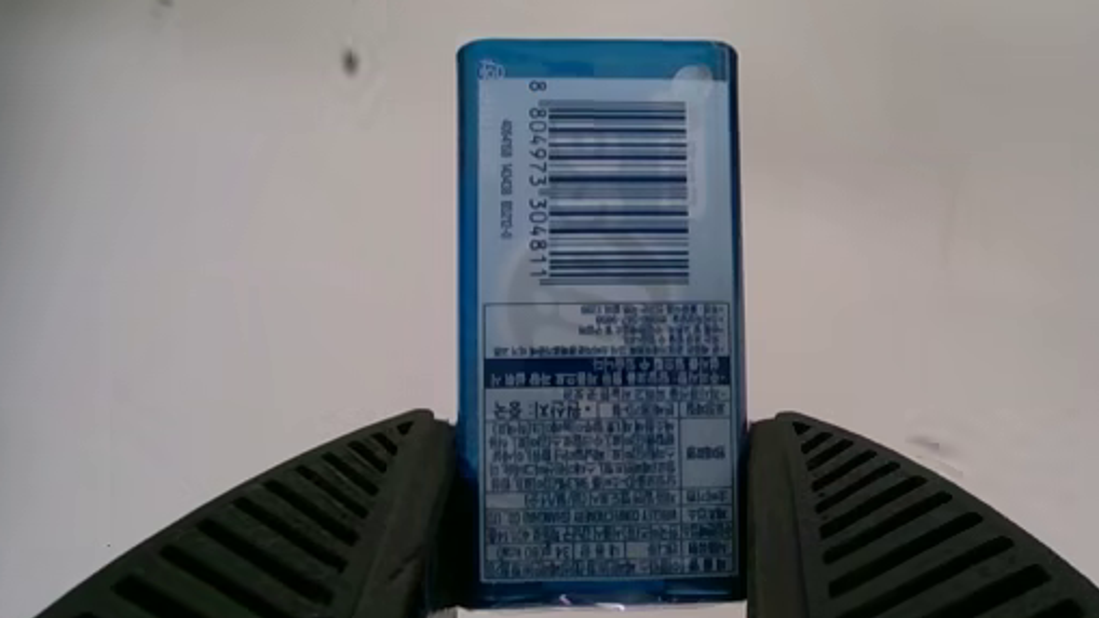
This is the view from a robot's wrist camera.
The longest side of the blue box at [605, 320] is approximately 8 centimeters.
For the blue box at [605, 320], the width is 4 centimeters.
